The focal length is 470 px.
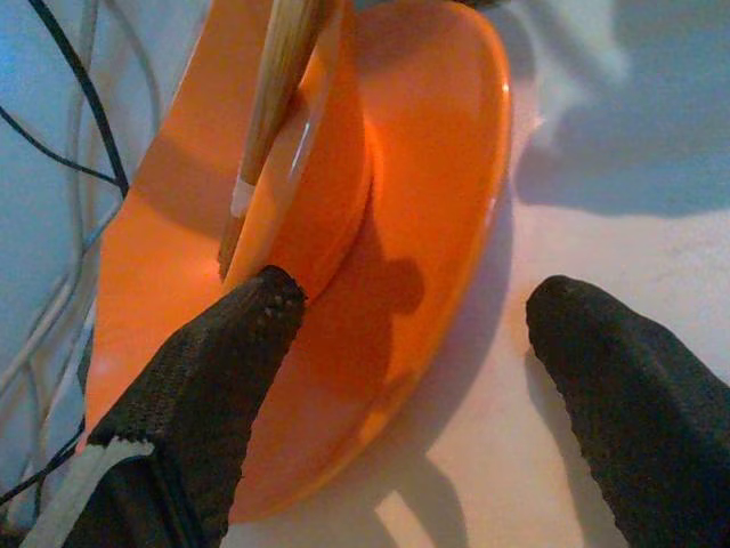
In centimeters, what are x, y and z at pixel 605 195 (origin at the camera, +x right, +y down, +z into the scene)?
(5.5, -2.0, 10.6)

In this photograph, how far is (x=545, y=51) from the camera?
5.09 inches

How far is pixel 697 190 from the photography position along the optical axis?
0.304 feet

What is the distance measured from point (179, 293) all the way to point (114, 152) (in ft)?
0.490

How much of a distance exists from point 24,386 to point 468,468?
39.0 cm

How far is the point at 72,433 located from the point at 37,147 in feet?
0.748

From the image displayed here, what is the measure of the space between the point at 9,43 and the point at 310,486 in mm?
346

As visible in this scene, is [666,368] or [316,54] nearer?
[666,368]

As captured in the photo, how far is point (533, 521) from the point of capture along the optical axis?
0.093m

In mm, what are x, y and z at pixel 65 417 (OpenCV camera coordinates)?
(-250, 112, 377)

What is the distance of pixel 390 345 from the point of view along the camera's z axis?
122mm

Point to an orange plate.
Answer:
(456, 170)

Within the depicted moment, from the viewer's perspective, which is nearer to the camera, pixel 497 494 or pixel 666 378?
pixel 666 378

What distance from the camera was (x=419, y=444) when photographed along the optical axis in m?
0.114

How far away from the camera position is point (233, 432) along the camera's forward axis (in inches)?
2.93

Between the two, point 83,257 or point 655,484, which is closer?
point 655,484

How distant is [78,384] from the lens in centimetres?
37.6

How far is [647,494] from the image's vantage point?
66mm
